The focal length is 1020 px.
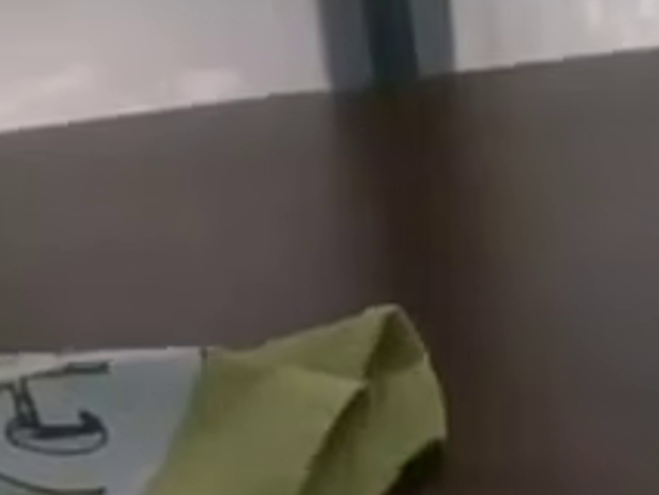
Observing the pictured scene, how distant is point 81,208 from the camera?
1.822ft

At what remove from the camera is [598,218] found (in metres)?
0.42

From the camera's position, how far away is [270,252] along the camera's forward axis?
18.07 inches

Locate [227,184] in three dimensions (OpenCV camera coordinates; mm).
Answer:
(-55, -33, 538)

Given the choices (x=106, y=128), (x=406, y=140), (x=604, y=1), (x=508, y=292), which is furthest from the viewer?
(x=604, y=1)

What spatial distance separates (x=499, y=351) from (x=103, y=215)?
0.26 metres

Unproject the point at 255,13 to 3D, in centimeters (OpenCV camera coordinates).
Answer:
(-6.3, -18.5, 84.1)

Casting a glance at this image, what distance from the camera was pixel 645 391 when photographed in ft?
1.07

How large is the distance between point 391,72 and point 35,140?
0.975ft

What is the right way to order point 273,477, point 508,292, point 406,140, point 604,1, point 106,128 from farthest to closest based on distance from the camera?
1. point 604,1
2. point 106,128
3. point 406,140
4. point 508,292
5. point 273,477

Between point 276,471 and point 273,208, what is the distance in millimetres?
218

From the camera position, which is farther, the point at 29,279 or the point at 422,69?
the point at 422,69

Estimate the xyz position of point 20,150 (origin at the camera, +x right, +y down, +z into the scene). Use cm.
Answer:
(-20.6, -6.5, 66.8)

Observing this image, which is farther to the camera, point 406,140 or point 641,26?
point 641,26

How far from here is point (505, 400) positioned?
1.096 feet

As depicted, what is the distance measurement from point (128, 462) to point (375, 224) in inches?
7.02

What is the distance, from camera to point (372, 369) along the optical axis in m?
0.34

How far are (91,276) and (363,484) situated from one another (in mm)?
224

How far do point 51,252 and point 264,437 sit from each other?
0.24 meters

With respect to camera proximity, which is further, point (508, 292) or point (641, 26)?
point (641, 26)

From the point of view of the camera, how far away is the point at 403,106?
0.57 m

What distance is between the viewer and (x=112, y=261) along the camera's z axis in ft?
1.59

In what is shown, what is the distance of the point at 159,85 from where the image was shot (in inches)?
34.78
